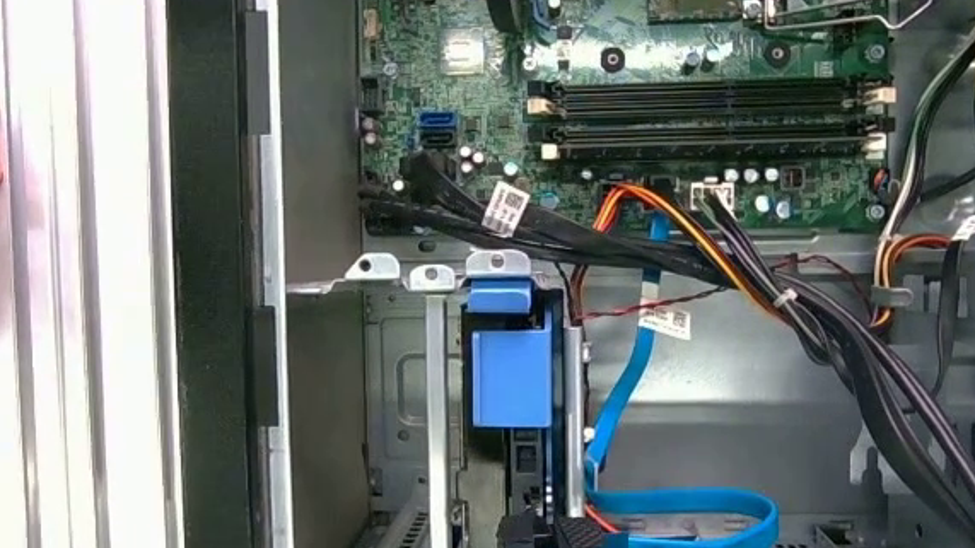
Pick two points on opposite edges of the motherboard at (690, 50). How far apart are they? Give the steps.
Physical size ≈ 24.5 cm
Edge pixels: (361, 50), (888, 50)
Size in the image = 888 - 361 = 527 px
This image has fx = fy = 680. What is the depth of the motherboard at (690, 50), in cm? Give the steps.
Distance = focal length · physical size / size in the image = 680 · 24.5 / 527 = 31.6 cm
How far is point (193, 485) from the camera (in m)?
0.174
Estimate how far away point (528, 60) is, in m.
0.318
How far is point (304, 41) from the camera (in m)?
0.248
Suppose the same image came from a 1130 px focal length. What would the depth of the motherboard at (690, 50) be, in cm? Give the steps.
Distance = focal length · physical size / size in the image = 1130 · 24.5 / 527 = 52.5 cm
